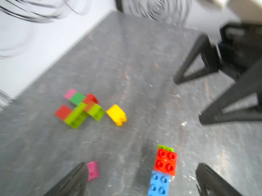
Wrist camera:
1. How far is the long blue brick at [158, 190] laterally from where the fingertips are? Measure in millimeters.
Just about 27mm to the right.
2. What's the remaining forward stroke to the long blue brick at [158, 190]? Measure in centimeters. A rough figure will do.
About 6cm.
